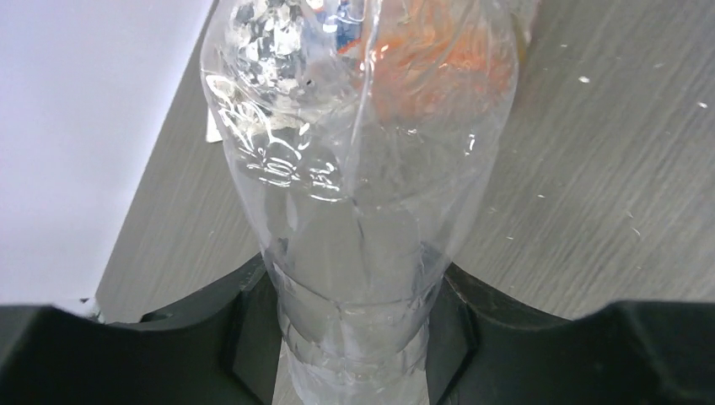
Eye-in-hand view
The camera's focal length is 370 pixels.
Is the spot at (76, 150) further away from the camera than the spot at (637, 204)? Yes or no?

yes

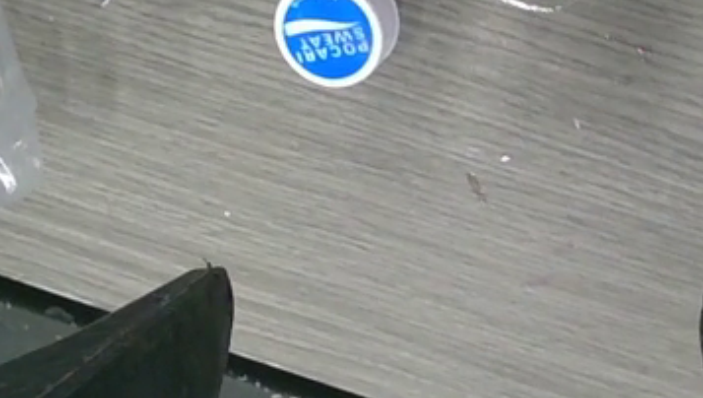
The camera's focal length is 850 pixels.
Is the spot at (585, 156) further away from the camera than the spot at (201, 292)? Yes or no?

yes

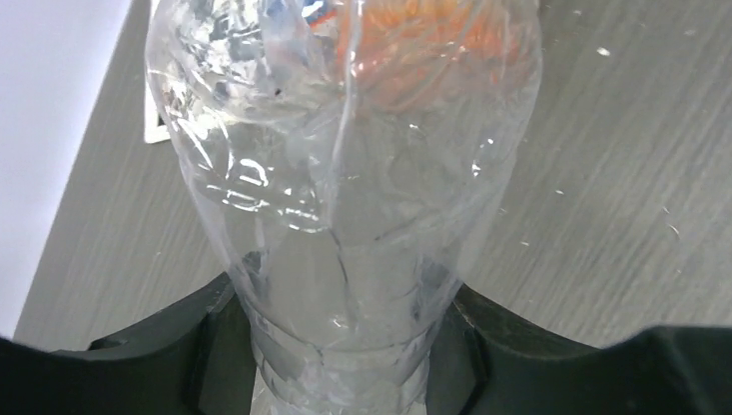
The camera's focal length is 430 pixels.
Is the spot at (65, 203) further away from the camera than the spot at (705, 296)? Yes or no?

yes

